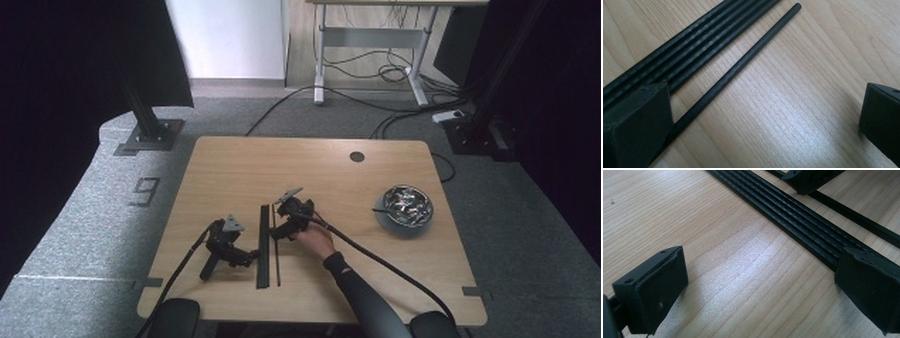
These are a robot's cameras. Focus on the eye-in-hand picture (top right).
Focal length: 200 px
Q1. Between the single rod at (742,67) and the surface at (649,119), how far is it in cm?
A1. Approx. 5.3 cm

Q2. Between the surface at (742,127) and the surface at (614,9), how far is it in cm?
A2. Approx. 10.6 cm

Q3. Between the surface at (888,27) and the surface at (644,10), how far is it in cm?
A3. Approx. 14.7 cm

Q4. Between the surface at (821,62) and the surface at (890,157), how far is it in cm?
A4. Approx. 5.4 cm

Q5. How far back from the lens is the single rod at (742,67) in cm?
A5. Approx. 10.4 cm

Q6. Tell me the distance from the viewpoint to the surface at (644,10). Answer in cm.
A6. Approx. 11.6 cm

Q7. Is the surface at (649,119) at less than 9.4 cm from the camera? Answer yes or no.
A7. Yes

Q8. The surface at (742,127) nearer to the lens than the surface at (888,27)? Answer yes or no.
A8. Yes

